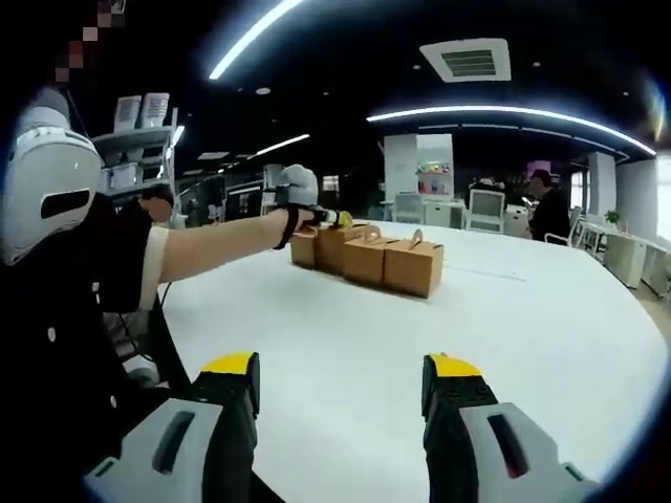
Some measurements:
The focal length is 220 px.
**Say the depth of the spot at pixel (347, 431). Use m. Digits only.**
0.151

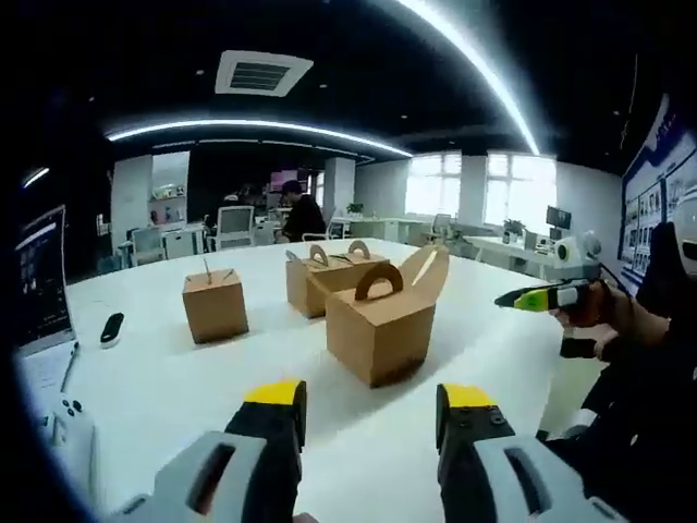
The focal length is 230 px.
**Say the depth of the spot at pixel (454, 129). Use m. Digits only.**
3.371

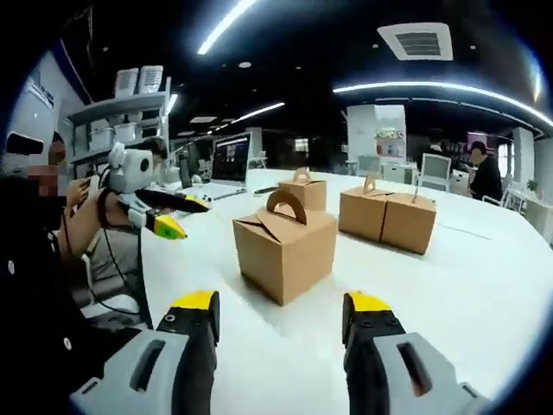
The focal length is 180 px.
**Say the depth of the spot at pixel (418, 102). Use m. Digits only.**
3.139

